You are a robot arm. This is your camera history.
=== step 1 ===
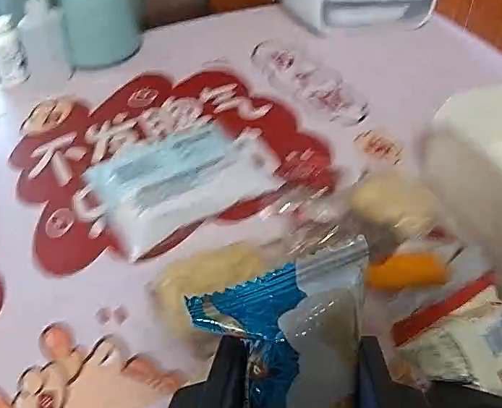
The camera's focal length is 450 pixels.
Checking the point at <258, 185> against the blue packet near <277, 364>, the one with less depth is the blue packet near <277, 364>.
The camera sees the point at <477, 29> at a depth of 75.6 in.
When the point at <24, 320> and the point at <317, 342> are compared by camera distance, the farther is the point at <24, 320>.
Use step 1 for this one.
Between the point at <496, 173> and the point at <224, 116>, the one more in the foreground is the point at <496, 173>.
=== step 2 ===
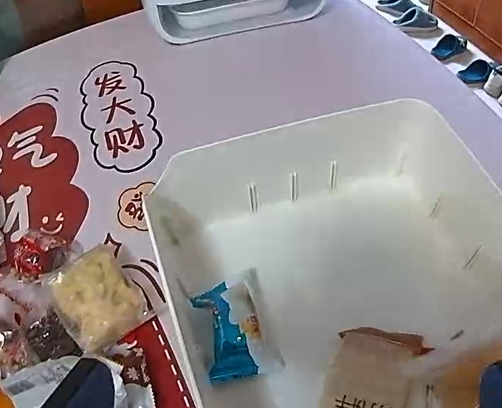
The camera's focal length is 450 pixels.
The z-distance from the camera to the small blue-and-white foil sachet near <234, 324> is 11.9 in.
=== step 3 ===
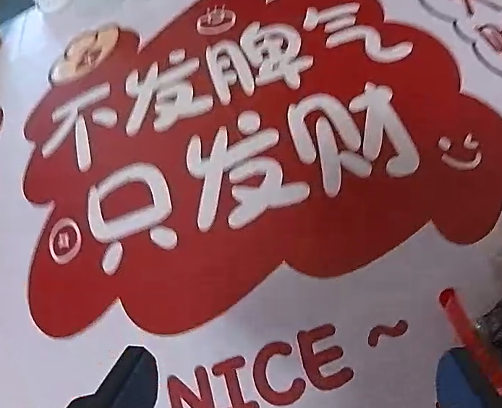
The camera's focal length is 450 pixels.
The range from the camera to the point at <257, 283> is 9.0 in.
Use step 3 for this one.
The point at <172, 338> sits 8.8 in from the camera.
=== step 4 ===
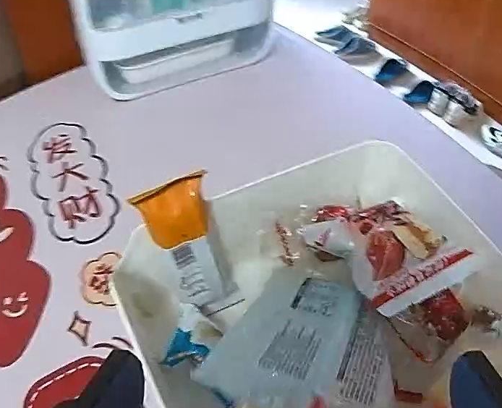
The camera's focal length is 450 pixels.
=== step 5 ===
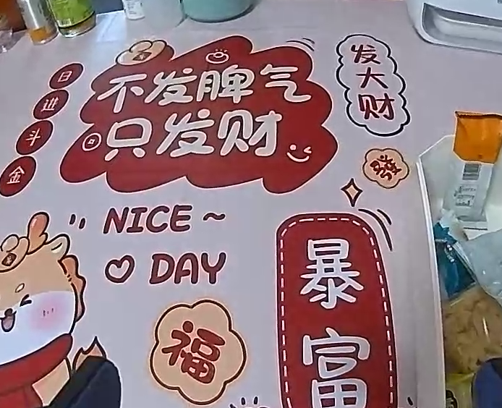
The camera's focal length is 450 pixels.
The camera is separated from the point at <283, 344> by 13.7 in.
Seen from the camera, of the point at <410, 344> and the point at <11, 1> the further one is the point at <11, 1>.
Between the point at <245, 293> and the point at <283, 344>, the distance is 2.3 in.
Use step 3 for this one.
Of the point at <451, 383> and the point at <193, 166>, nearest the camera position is the point at <451, 383>.
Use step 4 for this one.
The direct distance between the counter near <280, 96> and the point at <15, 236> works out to 14.0 in.
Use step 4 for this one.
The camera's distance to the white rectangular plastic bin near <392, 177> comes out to 14.2 in.
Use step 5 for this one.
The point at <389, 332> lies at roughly 13.5 in from the camera.
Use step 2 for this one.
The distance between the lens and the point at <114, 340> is 12.2 in.
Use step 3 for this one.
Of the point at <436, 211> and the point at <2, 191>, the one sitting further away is the point at <2, 191>.
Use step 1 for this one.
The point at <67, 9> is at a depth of 20.7 in.
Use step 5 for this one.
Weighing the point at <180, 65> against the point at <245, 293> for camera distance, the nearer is the point at <245, 293>.
